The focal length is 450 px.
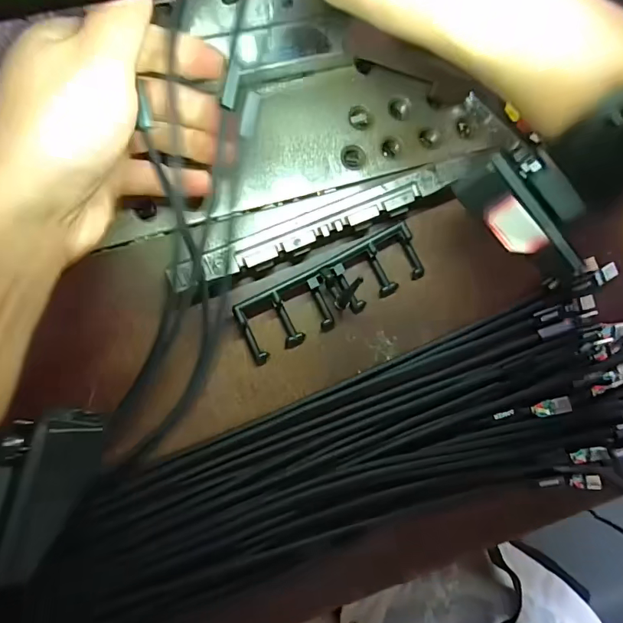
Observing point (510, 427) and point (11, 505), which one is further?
point (510, 427)

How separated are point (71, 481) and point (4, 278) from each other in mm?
89

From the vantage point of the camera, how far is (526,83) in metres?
0.168

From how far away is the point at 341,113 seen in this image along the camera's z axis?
0.864 feet

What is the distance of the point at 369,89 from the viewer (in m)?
0.265

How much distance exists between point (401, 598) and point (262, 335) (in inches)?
9.49

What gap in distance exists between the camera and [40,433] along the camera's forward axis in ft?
0.577

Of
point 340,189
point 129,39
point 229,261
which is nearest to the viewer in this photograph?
point 129,39

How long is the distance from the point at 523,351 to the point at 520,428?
43 millimetres

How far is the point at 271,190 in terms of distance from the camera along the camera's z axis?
0.255m

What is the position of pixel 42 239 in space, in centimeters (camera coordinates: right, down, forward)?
(-9.6, -2.5, 16.0)

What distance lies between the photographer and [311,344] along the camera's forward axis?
0.838ft

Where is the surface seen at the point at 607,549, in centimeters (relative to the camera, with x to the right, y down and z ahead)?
(69.3, 55.7, 105.1)

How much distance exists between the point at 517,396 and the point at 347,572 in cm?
14.3

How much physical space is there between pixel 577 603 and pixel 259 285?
0.373m

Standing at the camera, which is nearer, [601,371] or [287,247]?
[287,247]

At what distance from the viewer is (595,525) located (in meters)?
1.064

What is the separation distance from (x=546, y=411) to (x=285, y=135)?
0.709 feet

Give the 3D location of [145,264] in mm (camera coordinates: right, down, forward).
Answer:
(-92, -26, 249)

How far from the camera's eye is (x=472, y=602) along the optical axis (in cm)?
33.6

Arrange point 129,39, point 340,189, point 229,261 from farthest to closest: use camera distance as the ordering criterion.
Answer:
point 340,189 → point 229,261 → point 129,39

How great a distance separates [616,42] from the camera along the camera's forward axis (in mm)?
158
